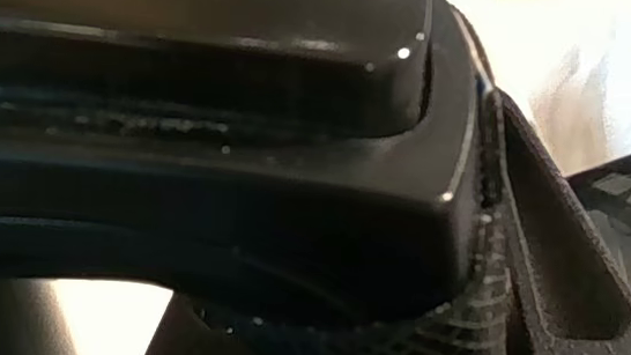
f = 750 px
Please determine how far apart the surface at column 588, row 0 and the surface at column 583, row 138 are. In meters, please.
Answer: 0.260
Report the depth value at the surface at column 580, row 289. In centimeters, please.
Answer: 8.1
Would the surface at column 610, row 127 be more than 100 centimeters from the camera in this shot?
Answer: Yes.
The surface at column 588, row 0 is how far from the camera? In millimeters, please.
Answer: 1278
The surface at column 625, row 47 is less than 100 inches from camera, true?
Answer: Yes.
